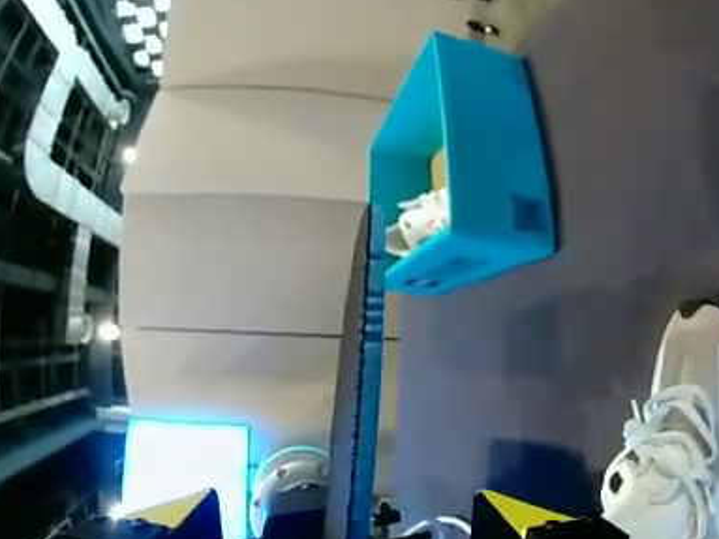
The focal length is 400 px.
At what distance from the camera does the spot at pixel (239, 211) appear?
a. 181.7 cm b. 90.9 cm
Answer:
a
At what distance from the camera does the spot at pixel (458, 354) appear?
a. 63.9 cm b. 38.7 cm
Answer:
a
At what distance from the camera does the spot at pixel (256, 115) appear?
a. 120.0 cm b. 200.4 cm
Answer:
b
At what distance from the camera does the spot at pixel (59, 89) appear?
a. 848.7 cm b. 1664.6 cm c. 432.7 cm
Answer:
c
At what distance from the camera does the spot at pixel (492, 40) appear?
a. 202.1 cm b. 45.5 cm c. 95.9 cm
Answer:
a
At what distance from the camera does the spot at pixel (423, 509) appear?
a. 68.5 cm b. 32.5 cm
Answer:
a
